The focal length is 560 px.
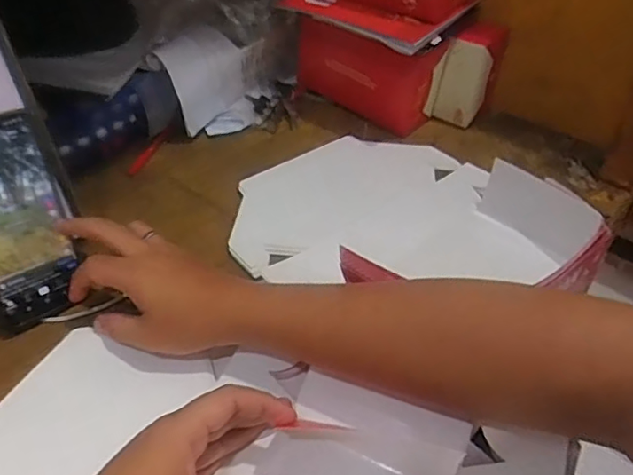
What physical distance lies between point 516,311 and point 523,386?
0.042 meters

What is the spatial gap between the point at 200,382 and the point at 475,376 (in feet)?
0.645

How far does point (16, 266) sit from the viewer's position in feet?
1.461

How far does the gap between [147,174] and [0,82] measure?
209mm

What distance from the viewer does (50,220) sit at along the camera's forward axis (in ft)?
1.522

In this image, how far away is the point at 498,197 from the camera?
575 mm

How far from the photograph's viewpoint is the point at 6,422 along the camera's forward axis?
37.7 cm

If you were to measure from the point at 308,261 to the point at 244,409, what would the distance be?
21.4 centimetres

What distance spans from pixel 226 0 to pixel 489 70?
0.324 m

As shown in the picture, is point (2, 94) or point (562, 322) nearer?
point (562, 322)

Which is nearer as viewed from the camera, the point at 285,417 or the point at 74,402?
the point at 285,417

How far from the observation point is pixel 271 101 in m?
0.722

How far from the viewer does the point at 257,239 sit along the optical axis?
1.819ft

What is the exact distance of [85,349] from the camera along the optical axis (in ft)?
1.400

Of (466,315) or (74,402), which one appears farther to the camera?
(74,402)

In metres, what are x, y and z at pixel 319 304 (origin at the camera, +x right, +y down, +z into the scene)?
(0.001, 0.044, 0.383)

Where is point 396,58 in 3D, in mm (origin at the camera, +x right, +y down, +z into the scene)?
(92, -209, 654)

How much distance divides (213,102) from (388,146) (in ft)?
0.726

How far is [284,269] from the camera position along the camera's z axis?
52.5cm

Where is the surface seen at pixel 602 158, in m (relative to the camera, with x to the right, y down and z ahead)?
(0.314, -0.089, 0.658)

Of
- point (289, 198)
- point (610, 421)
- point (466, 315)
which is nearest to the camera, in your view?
point (610, 421)

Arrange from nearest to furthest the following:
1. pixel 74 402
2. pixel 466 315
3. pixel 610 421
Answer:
pixel 610 421 → pixel 466 315 → pixel 74 402

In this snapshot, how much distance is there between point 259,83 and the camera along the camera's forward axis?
755 mm
